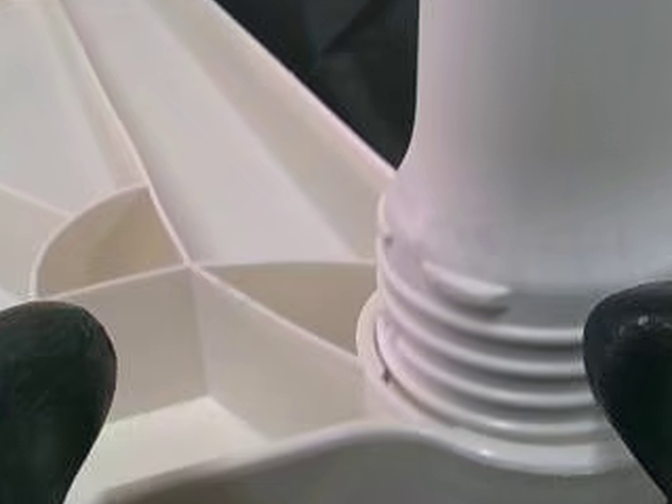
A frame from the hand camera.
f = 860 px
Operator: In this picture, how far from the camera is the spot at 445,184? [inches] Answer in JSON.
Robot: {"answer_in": 4.6}
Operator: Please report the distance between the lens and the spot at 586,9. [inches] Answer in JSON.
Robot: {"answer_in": 3.8}
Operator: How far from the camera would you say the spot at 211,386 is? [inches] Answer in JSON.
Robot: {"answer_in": 6.5}
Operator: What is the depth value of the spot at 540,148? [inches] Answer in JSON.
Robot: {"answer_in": 4.2}
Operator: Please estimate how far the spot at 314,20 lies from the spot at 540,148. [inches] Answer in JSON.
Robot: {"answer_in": 10.8}
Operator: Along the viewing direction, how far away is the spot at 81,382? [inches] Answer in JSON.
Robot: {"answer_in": 3.4}
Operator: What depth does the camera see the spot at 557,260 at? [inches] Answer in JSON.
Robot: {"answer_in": 4.4}
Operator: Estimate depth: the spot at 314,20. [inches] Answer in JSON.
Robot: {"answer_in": 14.3}
